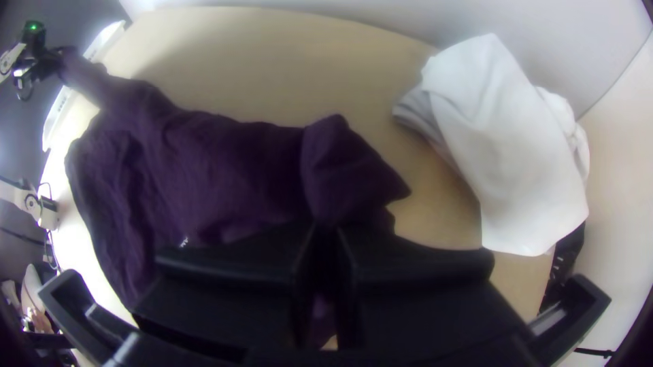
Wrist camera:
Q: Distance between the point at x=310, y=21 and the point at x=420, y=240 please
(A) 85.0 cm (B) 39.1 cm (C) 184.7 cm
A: B
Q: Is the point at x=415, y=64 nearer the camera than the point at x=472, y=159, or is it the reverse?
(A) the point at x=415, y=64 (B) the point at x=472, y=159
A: B
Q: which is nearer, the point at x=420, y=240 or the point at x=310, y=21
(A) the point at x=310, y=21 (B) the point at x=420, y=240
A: B
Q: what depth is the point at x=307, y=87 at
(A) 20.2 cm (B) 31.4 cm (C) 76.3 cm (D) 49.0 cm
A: B
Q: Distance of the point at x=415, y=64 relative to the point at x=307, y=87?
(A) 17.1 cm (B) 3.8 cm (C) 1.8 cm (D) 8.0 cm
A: A
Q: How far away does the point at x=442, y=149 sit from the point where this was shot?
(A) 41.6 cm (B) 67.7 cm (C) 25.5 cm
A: C
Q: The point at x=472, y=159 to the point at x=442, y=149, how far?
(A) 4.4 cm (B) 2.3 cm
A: A
